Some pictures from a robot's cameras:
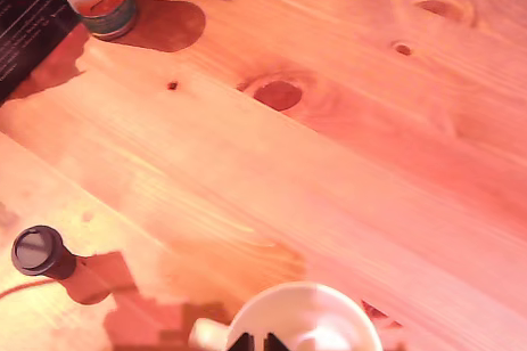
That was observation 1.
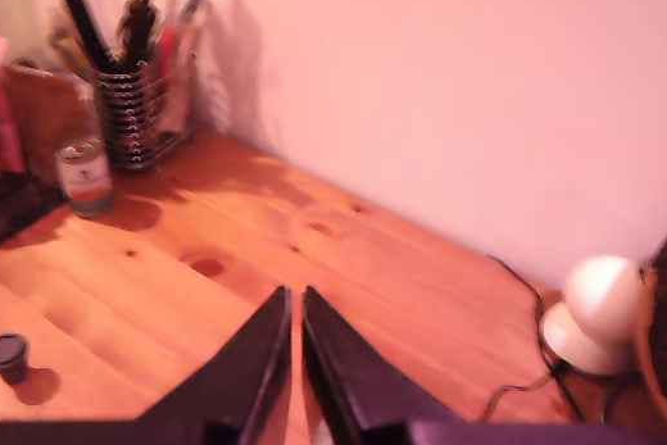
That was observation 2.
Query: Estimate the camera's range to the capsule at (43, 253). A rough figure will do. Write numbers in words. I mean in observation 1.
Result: thirty-six centimetres
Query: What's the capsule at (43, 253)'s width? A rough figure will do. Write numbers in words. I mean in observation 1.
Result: five centimetres
